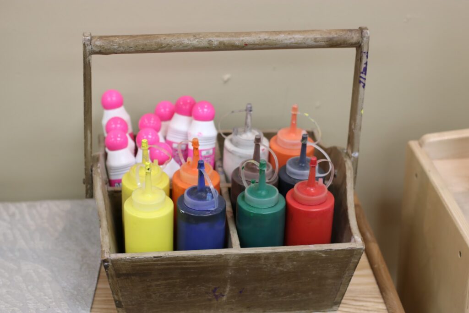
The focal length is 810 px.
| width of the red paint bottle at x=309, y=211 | 52 millimetres |
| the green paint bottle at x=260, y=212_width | 54 millimetres |
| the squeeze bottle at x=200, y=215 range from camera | 874 millimetres |
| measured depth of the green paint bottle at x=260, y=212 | 886 millimetres |
